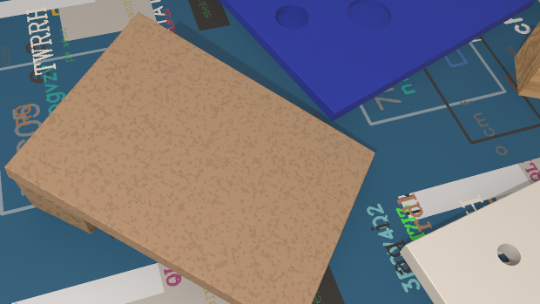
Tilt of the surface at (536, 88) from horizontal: 90 degrees
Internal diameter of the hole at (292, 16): 2.3 cm
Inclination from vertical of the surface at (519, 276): 90 degrees
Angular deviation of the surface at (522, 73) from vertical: 0 degrees
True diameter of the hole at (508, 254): 1.2 cm
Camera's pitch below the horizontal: 57 degrees
